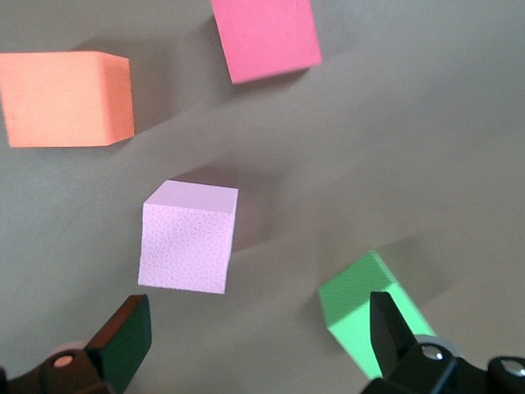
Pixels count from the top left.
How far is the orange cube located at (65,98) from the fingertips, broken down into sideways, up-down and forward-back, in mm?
128 left, 92 up, 83 forward
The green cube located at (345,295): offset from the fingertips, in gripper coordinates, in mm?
61 right, 61 down, 128 forward
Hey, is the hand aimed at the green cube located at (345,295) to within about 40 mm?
no
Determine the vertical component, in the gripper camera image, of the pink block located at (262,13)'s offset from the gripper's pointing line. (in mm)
145 up
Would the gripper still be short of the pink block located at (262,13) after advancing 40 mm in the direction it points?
yes
